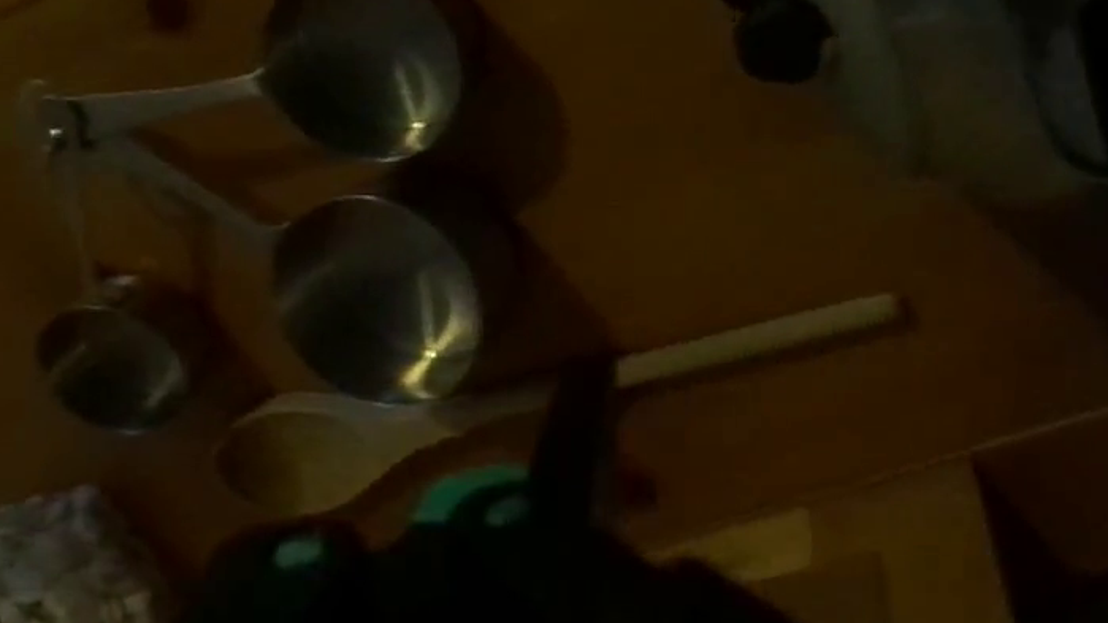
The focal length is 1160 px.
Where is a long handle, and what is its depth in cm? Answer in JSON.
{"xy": [114, 113], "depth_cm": 44.4}
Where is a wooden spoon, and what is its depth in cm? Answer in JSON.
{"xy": [311, 446], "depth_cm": 50.1}
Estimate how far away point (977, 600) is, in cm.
41.4
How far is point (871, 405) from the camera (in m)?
0.487
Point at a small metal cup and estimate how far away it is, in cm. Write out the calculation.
Position in the image: (121, 346)
Endpoints: (47, 325), (193, 381)
Size in pixels = sqrt((193 - 47)^2 + (381 - 325)^2) = 156 px
Actual size ≈ 6.2 cm
Depth = focal length * actual size / size in pixels = 1160 * 6.2 / 156 = 46.1 cm
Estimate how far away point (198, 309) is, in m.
0.489
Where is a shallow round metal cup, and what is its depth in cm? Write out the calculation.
Position in the image: (362, 76)
Endpoints: (268, 14), (455, 108)
Size in pixels = sqrt((455 - 268)^2 + (108 - 14)^2) = 209 px
Actual size ≈ 7.0 cm
Depth = focal length * actual size / size in pixels = 1160 * 7.0 / 209 = 38.9 cm
